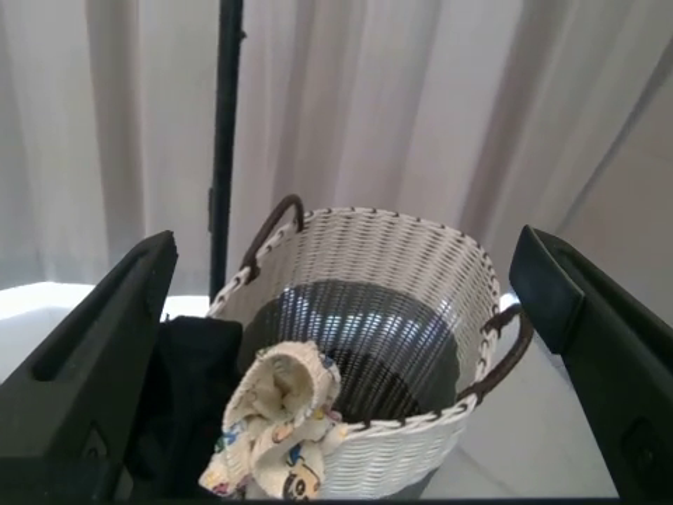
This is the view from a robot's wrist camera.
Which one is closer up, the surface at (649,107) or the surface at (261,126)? Should be the surface at (261,126).
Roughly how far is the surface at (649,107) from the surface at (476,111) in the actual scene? About 18.7 inches, straight-line.
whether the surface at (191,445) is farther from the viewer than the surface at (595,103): No
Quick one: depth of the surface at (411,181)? It's roughly 38.3 inches from the lens.
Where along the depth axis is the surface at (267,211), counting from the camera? I'd estimate 37.3 inches.
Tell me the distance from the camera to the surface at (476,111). It's 36.0 inches away.
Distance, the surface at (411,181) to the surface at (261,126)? Somewhere around 13.2 inches.
